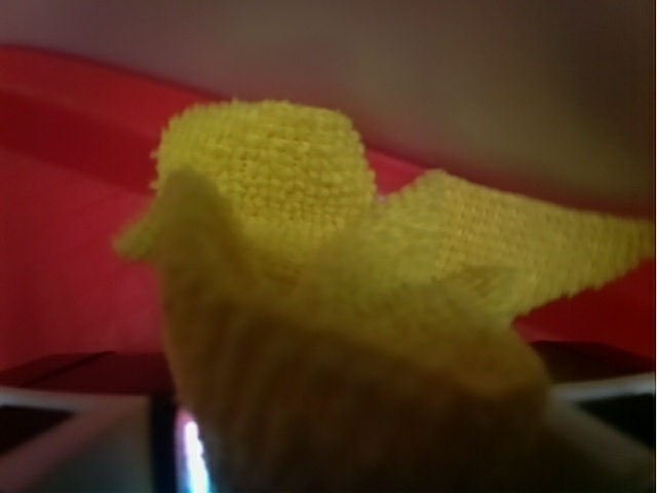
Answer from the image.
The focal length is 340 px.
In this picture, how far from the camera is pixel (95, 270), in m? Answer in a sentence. That's 0.069 m.
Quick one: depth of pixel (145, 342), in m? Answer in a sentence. Pixel (145, 342) sits about 0.068 m away.
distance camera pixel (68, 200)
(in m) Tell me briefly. Roughly 0.070 m.
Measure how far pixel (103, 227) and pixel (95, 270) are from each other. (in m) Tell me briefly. Approximately 0.009 m.
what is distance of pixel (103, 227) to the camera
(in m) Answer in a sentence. Pixel (103, 227) sits about 0.069 m away.
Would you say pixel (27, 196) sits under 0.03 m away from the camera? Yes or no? No
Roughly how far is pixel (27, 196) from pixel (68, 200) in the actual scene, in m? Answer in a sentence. My estimate is 0.010 m.
